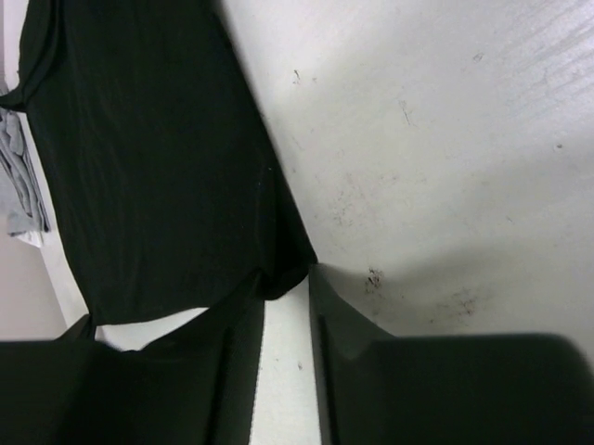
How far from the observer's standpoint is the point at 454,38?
9.3 cm

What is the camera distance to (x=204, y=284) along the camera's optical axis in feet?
0.695

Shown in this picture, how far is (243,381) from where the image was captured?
9.6cm

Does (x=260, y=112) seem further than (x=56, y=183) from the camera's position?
No

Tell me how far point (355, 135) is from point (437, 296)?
58mm

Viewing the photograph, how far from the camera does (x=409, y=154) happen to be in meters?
0.109

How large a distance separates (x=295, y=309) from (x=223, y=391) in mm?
94

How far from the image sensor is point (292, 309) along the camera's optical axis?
168 millimetres

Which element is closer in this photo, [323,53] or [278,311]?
[323,53]

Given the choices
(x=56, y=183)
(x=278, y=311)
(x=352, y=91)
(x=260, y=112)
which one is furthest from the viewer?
(x=56, y=183)

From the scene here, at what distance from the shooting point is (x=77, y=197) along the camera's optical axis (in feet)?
1.129

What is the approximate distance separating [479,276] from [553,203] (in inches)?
1.09

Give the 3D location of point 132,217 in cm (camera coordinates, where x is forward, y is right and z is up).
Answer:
(26.3, -12.0, 0.6)

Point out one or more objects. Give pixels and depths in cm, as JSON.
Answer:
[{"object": "fabric", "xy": [157, 167], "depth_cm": 21.7}]

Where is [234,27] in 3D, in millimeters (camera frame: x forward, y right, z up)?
(151, -27, 83)

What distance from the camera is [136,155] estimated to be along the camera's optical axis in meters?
0.231

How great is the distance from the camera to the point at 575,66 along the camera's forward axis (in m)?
0.077

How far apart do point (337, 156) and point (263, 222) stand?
0.046 m
